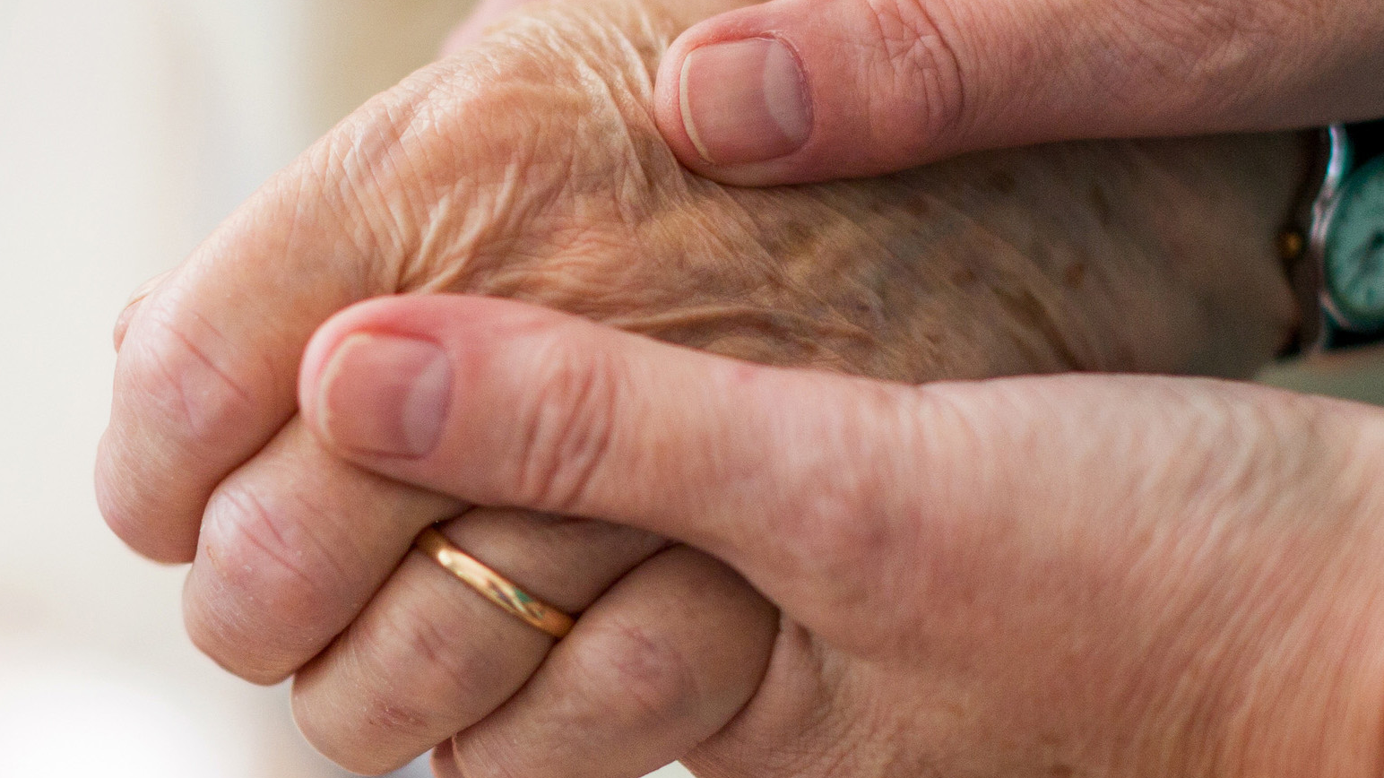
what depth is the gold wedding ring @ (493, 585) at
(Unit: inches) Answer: ~11.0 in
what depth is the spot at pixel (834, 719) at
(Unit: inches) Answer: ~11.2 in
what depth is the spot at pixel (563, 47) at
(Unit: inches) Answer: ~11.7 in
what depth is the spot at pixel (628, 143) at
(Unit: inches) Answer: ~11.5 in
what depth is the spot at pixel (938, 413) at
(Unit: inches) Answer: ~10.8 in
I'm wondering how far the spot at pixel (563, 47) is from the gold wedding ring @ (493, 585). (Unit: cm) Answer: ~6.0 cm
